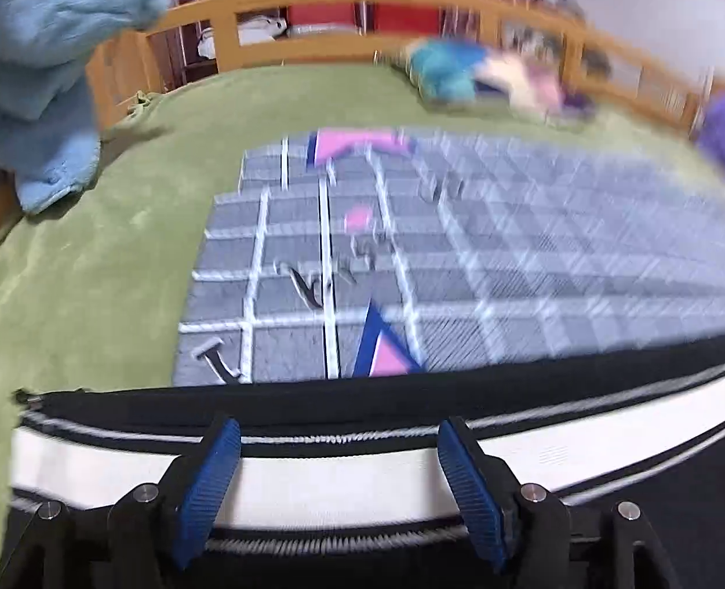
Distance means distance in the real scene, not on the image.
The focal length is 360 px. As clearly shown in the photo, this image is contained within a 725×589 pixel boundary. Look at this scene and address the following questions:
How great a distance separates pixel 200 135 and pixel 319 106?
19.1 centimetres

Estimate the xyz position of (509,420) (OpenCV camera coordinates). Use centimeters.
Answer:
(6.3, 5.2, 13.6)

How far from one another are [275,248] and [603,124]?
0.837m

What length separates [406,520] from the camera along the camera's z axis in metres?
0.107

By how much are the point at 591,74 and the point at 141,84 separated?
1.240 m

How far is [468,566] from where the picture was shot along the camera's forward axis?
9.3 cm

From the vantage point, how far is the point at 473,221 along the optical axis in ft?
0.802

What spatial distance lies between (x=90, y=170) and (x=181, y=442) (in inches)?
15.57

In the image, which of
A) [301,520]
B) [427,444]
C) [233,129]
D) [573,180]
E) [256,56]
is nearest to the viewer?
[301,520]

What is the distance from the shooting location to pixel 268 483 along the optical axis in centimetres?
11.6

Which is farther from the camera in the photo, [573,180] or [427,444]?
[573,180]

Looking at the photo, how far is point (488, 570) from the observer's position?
0.301 ft

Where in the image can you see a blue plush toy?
(38, 72)

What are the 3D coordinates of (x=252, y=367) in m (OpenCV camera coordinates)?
(-0.053, 0.035, 0.164)

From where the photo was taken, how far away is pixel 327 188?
0.884 ft

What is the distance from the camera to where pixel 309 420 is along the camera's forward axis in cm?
13.5

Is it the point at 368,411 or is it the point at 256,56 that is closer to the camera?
the point at 368,411

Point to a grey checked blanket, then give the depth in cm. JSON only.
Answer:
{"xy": [461, 252], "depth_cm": 22.1}

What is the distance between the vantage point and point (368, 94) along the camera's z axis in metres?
0.555

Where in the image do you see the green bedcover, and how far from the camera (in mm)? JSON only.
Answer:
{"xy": [55, 287], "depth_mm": 214}
